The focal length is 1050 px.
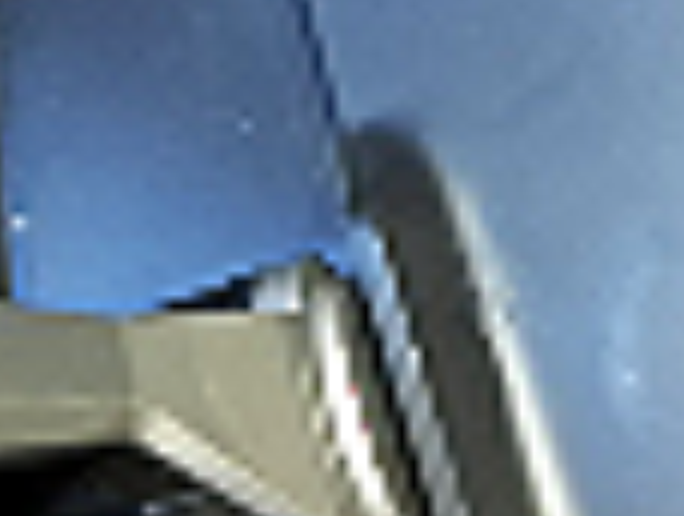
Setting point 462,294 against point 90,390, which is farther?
point 462,294

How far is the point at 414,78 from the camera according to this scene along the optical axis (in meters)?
0.45

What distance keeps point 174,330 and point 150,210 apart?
22.6 cm

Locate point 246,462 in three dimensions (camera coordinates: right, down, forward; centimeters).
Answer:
(-2.7, 5.7, 28.9)

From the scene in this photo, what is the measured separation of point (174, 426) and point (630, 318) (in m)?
0.20

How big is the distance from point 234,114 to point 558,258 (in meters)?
0.17

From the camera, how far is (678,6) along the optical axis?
1.388ft

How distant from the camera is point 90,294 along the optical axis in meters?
0.49

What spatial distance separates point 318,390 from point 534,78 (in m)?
0.16

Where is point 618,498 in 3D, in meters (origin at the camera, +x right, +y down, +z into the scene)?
(0.097, 0.087, 0.386)

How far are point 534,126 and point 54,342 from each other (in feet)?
0.82

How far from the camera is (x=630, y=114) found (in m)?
0.42

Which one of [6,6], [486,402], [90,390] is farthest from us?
[6,6]

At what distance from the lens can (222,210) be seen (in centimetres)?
48.6

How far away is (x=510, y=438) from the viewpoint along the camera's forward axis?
0.40 metres

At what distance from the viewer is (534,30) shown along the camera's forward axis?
43.6 centimetres

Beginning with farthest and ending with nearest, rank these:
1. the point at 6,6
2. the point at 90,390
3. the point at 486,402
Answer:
the point at 6,6 → the point at 486,402 → the point at 90,390

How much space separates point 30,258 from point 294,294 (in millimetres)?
205

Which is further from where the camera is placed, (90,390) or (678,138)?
(678,138)

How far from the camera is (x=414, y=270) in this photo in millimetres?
426

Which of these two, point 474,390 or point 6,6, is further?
point 6,6

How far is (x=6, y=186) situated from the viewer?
0.53 metres

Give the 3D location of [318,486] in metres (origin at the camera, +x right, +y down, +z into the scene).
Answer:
(-0.008, 0.071, 0.324)
